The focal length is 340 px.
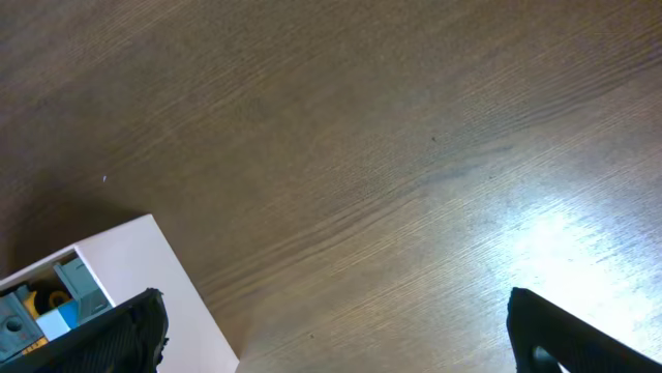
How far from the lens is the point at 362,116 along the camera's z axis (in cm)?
32.7

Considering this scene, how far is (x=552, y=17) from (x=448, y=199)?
0.643 ft

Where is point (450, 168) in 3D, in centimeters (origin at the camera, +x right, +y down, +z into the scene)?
(12.1, -1.7, 33.2)

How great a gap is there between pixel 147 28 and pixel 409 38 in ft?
0.82

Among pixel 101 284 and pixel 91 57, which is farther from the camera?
pixel 91 57

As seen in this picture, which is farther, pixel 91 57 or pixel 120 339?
pixel 91 57

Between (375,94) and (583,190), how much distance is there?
229mm

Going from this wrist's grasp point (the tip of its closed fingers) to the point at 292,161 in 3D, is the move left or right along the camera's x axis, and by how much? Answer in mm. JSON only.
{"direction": "left", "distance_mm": 35}

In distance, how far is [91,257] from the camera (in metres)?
0.25

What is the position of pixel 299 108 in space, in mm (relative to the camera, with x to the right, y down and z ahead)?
(-28, -75, 327)

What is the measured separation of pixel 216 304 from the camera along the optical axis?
1.160 feet

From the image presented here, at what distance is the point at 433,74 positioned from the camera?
0.32m

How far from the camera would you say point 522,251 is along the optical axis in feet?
1.12

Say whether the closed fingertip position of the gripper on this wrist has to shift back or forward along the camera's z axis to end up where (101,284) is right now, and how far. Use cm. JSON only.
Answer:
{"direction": "forward", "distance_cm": 15.0}

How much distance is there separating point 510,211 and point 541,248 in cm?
5.1

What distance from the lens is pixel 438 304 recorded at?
350 mm

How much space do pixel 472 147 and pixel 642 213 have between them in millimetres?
187

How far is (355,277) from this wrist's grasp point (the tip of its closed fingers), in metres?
0.26

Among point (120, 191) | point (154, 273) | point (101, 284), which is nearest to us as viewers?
point (101, 284)

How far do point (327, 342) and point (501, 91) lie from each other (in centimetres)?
31.0

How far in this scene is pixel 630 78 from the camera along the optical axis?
0.32 m

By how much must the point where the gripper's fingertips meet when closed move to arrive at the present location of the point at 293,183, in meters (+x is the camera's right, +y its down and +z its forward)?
(-0.034, -0.036, 0.241)

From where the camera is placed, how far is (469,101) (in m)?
0.32

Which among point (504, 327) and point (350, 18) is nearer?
point (350, 18)

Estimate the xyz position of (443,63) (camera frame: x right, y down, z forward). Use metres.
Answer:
(0.110, -0.116, 0.319)

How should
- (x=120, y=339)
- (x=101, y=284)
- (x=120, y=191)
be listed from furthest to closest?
(x=120, y=191) → (x=101, y=284) → (x=120, y=339)

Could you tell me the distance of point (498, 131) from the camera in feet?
1.07
